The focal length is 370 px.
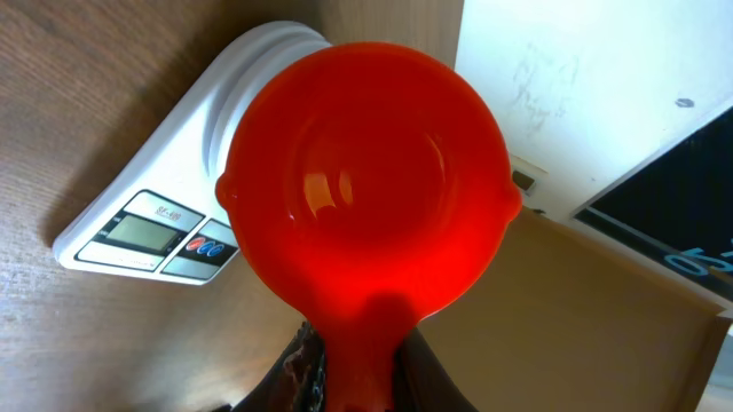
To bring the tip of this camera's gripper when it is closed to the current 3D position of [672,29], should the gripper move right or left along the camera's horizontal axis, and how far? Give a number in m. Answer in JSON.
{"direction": "right", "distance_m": 0.359}

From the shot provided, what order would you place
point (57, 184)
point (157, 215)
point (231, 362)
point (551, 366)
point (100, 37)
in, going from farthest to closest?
point (551, 366), point (231, 362), point (157, 215), point (57, 184), point (100, 37)

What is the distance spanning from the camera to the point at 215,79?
0.22 meters

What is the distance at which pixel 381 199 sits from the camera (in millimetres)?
93

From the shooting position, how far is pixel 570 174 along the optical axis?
0.80 m

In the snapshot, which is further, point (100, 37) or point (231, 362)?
point (231, 362)

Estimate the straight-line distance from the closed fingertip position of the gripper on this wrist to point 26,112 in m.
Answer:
0.18

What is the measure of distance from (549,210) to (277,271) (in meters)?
1.05

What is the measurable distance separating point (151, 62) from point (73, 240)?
107 mm

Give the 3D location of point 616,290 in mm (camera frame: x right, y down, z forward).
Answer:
(659, 221, 975)

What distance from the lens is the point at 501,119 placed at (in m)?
0.77

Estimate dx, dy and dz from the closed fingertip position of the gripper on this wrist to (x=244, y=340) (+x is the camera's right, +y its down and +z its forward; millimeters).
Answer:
(-176, 160, 439)

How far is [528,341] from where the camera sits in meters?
0.95

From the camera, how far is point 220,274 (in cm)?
38.1

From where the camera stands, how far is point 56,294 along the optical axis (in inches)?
9.02

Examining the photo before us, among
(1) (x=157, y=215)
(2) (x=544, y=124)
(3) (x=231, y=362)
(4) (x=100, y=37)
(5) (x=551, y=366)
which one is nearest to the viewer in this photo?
(4) (x=100, y=37)

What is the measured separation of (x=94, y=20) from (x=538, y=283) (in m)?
1.06

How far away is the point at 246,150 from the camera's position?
0.287 ft

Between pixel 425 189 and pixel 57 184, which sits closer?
pixel 425 189

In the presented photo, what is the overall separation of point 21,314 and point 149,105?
5.64 inches

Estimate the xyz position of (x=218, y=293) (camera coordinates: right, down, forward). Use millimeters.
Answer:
(-161, 94, 399)

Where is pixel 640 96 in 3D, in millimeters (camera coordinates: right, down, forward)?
(397, -160, 534)

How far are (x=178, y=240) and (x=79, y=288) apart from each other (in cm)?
6.5

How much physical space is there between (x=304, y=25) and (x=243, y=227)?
215 mm

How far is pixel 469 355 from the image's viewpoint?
3.114 feet

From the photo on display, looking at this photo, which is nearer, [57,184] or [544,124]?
[57,184]

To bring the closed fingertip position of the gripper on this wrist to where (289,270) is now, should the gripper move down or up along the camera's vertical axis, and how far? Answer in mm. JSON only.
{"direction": "up", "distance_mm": 18}
